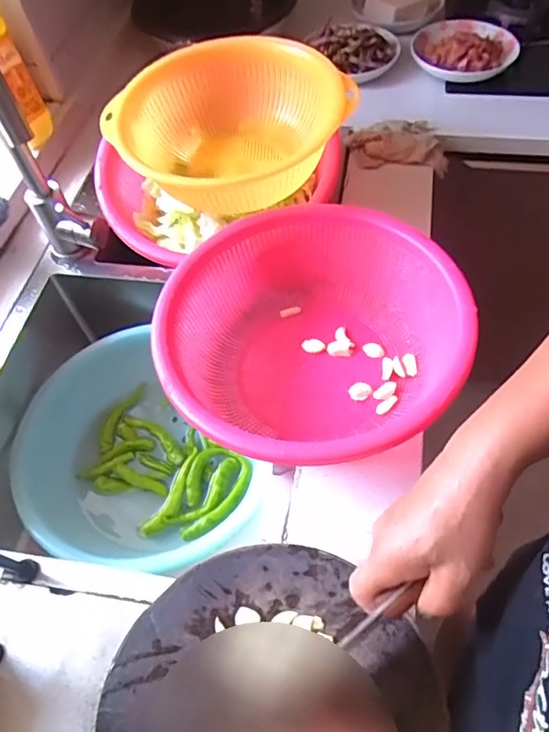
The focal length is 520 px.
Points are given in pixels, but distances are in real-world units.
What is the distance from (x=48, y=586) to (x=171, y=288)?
31.6 centimetres

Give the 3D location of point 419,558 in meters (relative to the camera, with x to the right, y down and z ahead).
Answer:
(0.089, 0.118, 0.315)

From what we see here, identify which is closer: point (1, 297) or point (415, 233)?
point (415, 233)

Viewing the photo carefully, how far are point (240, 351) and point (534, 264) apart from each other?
68.8 cm

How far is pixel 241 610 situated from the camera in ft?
1.409

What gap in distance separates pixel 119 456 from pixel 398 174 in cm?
59.4

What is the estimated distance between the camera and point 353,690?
34.3 cm

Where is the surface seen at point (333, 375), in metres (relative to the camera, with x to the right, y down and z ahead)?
(0.069, 0.011, 0.607)

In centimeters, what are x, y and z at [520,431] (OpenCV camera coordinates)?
(14.9, 4.0, 31.0)

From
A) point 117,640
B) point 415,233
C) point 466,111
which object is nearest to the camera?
point 117,640

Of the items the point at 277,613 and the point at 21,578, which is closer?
the point at 277,613

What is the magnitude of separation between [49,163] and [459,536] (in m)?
0.938

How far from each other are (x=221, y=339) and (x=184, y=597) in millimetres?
292

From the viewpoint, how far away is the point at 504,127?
0.930 meters

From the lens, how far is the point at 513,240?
98.6cm

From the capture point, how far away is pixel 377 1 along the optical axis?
3.377 ft

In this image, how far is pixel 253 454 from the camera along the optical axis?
1.474ft

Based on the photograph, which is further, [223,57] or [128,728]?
[223,57]

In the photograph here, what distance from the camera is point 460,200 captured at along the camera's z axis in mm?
962

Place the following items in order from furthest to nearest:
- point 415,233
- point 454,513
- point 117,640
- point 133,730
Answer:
point 415,233, point 117,640, point 133,730, point 454,513

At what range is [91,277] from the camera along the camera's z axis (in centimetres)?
73.3

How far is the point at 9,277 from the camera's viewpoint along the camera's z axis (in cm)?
74.3

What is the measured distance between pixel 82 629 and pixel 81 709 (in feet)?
0.208
